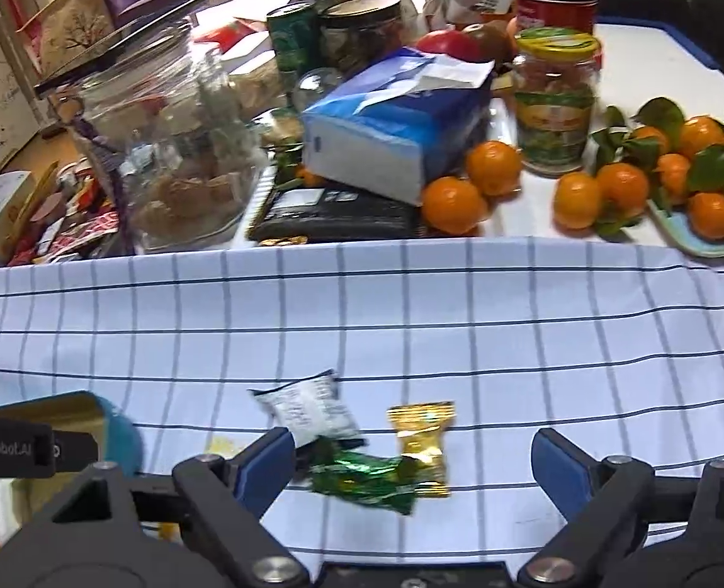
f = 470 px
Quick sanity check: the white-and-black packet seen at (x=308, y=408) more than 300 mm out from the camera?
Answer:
no
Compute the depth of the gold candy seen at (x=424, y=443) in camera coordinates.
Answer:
229 mm
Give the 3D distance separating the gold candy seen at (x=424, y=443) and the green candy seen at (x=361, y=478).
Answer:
37 mm
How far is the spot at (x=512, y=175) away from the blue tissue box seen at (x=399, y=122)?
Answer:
88 mm
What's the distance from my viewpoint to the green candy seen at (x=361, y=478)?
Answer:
222 mm
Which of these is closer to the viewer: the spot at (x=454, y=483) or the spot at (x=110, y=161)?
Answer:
the spot at (x=454, y=483)
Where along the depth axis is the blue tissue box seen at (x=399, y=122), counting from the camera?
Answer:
312 mm
